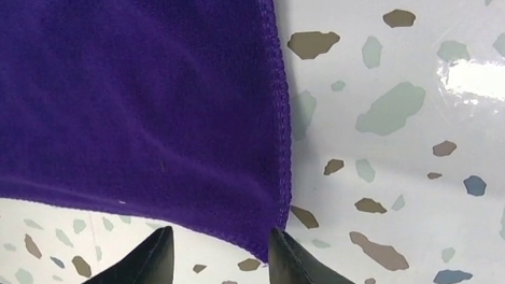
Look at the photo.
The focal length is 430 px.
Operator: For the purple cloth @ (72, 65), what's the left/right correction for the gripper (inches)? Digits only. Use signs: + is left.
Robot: +2.7
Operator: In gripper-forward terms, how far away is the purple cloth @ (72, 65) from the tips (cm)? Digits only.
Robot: 8.8
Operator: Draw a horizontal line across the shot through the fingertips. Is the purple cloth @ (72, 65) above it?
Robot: yes
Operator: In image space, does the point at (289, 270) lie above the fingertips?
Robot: no
